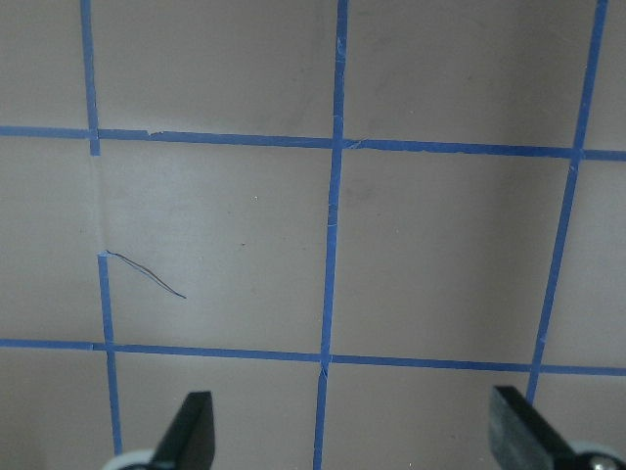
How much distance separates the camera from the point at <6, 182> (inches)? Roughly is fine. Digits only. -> 19
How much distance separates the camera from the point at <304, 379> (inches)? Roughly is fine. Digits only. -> 21
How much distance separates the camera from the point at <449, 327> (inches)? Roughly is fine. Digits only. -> 20
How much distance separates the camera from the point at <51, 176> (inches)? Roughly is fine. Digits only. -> 19
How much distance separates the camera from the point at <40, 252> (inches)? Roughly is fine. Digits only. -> 19
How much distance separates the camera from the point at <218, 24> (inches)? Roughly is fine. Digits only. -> 17
